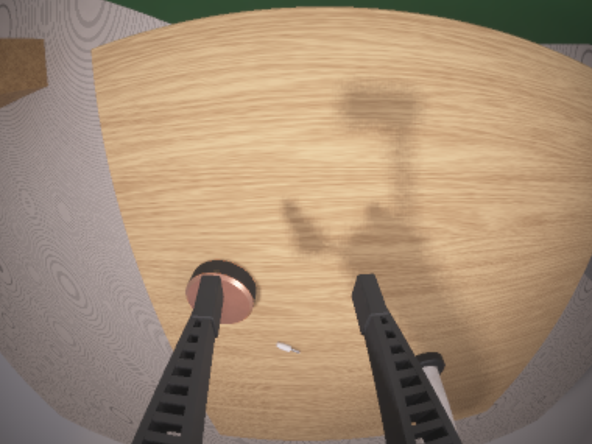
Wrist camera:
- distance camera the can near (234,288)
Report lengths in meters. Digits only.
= 0.309
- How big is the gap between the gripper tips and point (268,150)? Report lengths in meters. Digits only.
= 0.167
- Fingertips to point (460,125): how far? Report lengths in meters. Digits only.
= 0.250
